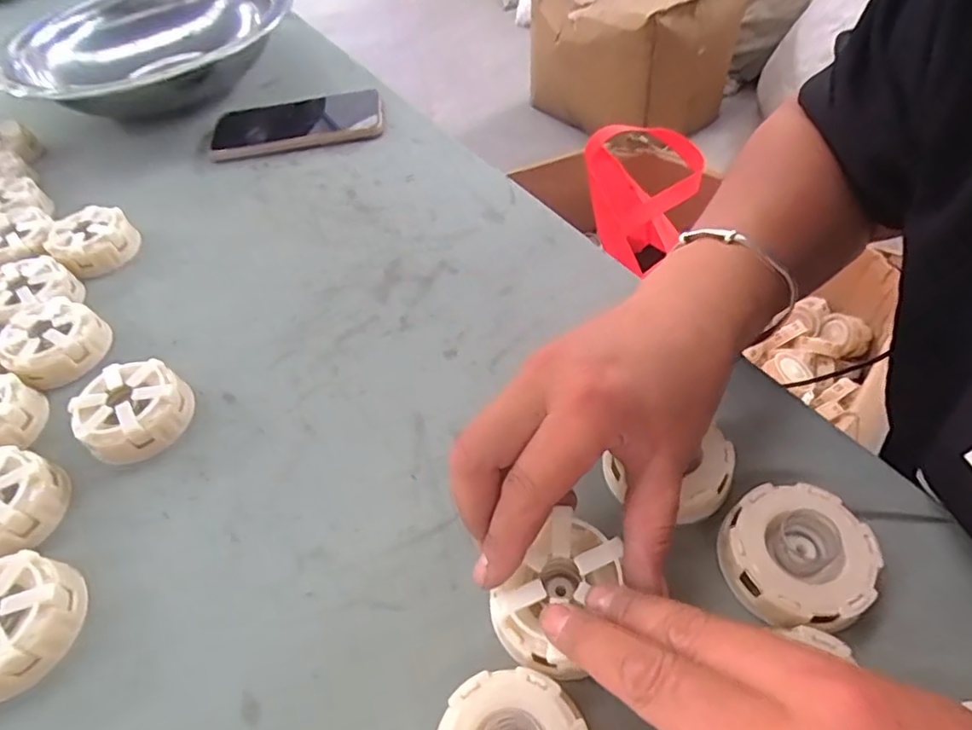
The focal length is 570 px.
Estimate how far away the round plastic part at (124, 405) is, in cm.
33.7
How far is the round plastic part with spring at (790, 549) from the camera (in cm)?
25.6
